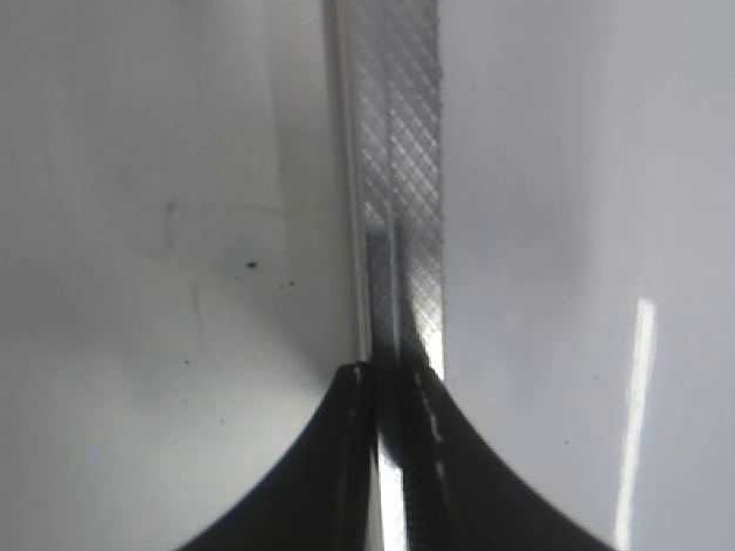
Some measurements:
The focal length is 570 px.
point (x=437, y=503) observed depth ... 73 mm
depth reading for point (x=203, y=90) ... 104 mm
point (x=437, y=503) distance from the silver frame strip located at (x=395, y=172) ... 58 mm
